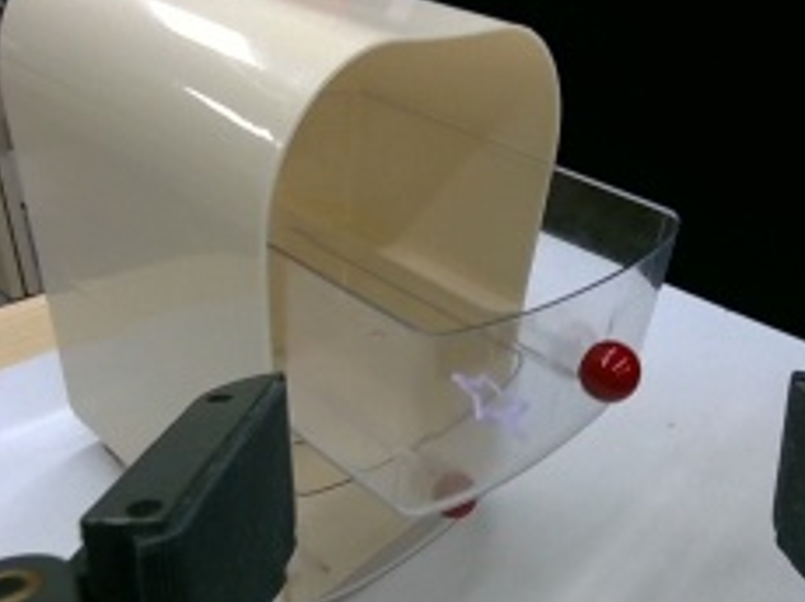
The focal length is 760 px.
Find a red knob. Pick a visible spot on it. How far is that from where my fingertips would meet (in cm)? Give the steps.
Where the fingertips would meet: pixel (540, 418), depth ≈ 11.4 cm
Red knob: pixel (610, 369), depth ≈ 20.8 cm
Ahead = object depth - fingertip depth = 20.8 - 11.4 = 9.4 cm
Right of the fingertips ≈ 2.7 cm
Down from the fingertips ≈ -0.7 cm
Straight-line distance = sqrt(ahead^2 + right^2 + down^2) = sqrt(9.4^2 + 2.7^2 + (-0.7)^2) = 9.8 cm
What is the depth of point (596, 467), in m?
0.395
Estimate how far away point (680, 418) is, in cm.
44.1
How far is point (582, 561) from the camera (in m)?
0.341
